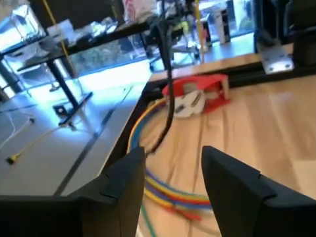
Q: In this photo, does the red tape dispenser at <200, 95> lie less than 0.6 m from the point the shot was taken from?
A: yep
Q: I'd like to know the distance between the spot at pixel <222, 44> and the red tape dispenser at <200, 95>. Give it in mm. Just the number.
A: 2858
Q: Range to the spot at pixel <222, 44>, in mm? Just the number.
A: 2995
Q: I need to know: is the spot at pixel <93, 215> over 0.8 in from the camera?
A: yep
